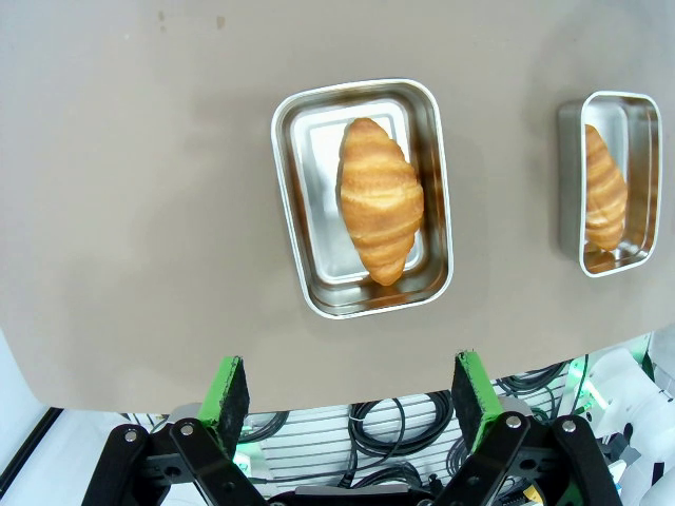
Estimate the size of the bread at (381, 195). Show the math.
Actual span ≈ 14.2 cm
Endpoints: (374, 121), (390, 283)
Span in pixels = √((390 − 374)² + (283 − 121)²) = 163 px
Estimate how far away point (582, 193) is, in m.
0.299
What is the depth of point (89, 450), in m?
1.176
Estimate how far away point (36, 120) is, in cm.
28.6
